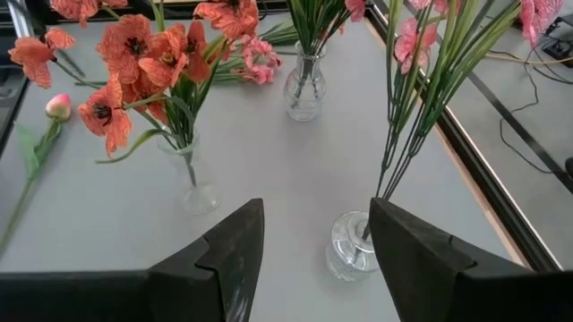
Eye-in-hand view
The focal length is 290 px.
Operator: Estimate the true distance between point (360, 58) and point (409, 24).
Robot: 45.8 centimeters
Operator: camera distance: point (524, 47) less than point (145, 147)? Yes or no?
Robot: no
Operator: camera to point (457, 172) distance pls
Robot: 48.2 centimeters
